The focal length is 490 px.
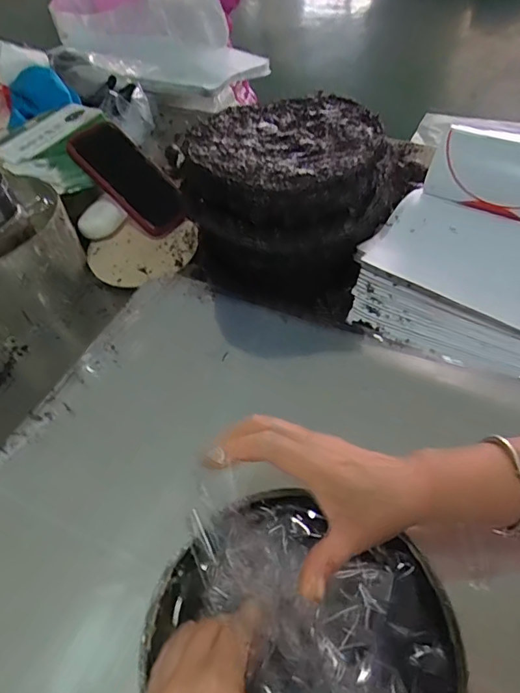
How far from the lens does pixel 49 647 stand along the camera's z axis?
35.1 centimetres

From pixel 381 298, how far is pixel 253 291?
5.68 inches

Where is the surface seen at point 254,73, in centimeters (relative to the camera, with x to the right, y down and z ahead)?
(-1.2, -61.6, 111.3)

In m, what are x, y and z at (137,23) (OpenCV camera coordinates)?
(-0.307, -0.809, 1.237)

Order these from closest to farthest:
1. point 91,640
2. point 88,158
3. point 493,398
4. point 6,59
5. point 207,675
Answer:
point 207,675 < point 91,640 < point 493,398 < point 88,158 < point 6,59

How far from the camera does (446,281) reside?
0.564 metres

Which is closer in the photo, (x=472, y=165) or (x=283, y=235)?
(x=283, y=235)

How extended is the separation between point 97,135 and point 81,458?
1.394 ft

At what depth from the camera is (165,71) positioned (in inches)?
40.76

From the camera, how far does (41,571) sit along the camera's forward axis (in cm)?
38.3

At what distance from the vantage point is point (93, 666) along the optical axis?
338mm

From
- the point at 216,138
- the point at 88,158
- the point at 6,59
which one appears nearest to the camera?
the point at 216,138

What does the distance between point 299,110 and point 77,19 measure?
98.9cm

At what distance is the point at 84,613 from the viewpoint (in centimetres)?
35.9

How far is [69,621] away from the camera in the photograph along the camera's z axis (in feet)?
1.174

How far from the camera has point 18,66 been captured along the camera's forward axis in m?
0.863

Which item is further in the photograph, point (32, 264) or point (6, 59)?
point (6, 59)

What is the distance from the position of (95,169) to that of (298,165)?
294 millimetres

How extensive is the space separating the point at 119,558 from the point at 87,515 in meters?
0.049

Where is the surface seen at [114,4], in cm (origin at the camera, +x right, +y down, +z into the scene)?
(-35.8, -84.3, 121.6)

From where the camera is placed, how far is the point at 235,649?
0.877ft

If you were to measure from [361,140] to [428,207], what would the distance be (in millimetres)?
121
